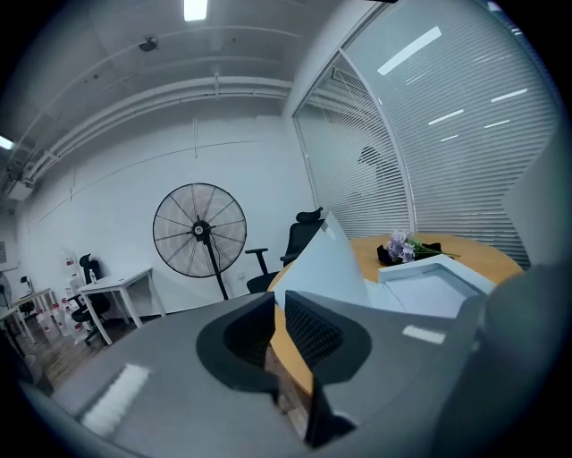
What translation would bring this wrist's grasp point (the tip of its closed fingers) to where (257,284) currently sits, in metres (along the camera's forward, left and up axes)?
(1.041, 0.231, -0.468)

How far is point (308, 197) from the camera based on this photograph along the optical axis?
1815mm

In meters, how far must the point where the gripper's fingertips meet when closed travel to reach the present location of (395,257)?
0.527

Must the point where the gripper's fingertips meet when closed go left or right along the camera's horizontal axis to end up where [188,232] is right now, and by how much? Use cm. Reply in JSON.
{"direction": "left", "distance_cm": 77.6}

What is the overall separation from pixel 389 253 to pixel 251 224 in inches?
56.85

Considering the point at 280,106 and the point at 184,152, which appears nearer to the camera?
the point at 184,152

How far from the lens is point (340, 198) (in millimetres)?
1294

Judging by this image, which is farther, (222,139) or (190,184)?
(222,139)

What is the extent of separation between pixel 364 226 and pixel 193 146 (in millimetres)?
2207

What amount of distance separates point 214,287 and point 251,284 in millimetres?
787

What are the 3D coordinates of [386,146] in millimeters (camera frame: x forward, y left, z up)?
(722, -727, 561)

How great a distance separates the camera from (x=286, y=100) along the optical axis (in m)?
1.590

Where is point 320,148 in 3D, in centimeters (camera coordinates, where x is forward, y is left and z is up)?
(136.9, -42.6, 87.4)

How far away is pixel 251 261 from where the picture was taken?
167.3 centimetres

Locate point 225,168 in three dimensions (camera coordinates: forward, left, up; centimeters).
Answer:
(156.3, 72.2, 73.4)

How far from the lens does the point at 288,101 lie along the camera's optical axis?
5.127 ft

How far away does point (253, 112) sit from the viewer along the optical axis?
1.691m

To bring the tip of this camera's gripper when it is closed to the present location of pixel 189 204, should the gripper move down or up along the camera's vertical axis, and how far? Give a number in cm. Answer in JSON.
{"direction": "up", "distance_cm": 23.3}

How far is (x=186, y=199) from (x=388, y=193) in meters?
1.555

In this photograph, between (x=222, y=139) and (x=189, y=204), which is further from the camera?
(x=222, y=139)

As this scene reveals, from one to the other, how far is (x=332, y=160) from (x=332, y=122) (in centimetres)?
39.2

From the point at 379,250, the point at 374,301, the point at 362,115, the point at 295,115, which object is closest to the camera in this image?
the point at 374,301

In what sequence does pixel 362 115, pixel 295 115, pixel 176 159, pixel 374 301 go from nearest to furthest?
pixel 374 301, pixel 362 115, pixel 176 159, pixel 295 115

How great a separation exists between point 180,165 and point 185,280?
1.489 m

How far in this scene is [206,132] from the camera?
1.484 meters

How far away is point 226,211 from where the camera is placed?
1.066 metres

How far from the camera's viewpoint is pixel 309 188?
5.718ft
